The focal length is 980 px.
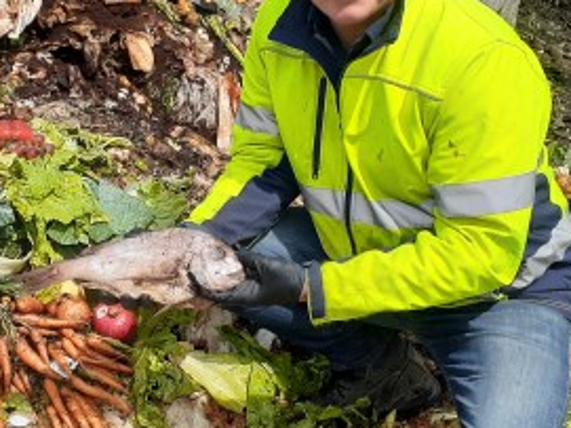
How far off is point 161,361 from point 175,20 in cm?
256

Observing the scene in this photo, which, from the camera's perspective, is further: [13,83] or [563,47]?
[563,47]

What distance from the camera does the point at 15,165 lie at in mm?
3982

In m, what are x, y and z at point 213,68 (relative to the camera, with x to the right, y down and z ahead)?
(-0.40, -0.81, 5.41)

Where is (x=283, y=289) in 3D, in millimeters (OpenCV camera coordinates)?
(-10, 228, 2979)

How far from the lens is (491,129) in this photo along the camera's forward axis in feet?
8.66

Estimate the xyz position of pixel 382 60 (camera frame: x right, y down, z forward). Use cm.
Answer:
(27, -44, 280)

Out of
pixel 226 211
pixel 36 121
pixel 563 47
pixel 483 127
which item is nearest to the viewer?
pixel 483 127

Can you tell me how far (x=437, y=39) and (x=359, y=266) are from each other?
68 centimetres

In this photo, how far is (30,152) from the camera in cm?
413

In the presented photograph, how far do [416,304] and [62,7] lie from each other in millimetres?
3049

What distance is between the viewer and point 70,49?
5.05 meters

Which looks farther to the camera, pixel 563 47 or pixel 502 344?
pixel 563 47

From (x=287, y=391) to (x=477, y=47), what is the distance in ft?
4.88

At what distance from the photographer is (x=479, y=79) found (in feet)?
8.68

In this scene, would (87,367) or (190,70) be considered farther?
(190,70)

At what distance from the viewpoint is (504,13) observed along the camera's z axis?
8168mm

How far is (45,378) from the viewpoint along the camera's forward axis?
3.41 metres

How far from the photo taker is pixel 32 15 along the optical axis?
483 cm

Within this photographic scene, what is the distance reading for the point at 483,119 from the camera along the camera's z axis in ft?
8.66

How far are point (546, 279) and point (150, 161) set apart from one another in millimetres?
2244

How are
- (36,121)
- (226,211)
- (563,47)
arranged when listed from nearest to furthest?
(226,211)
(36,121)
(563,47)

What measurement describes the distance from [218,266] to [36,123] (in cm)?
178
